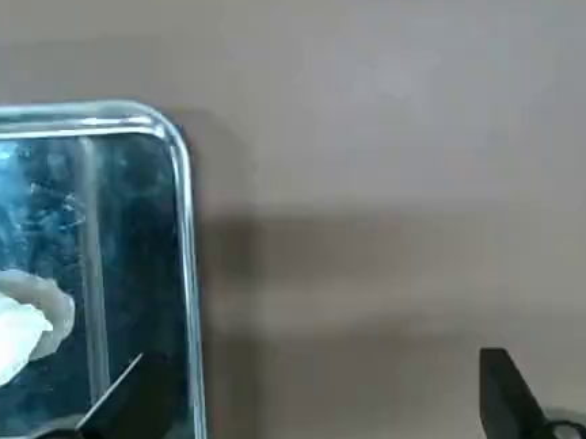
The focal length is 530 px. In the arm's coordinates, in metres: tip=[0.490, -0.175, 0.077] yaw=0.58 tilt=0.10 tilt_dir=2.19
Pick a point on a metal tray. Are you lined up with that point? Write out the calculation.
Metal tray: at (3, 209)
Going straight down, the gripper lands at: (340, 291)
Gap right in the picture ≈ -0.146 m
Gap up in the picture ≈ 0.038 m
Picture right, in the arm's axes = (cos(yaw), sin(yaw)) = (cos(0.58), sin(0.58)) = (0.836, 0.548)
Picture up, in the arm's axes = (-sin(yaw), cos(yaw)) = (-0.548, 0.836)
Move = gap right × picture right + gap up × picture up = -0.146 × (0.836, 0.548) + 0.038 × (-0.548, 0.836) = (-0.143, -0.048) m
Goal = tip + move = (0.490, -0.175) + (-0.143, -0.048) = (0.347, -0.223) m
Distance to move = √((-0.143)² + (-0.048)²) = 0.151 m
Lined up (within 0.02 m)? 0.151 ≥ 0.02, so no
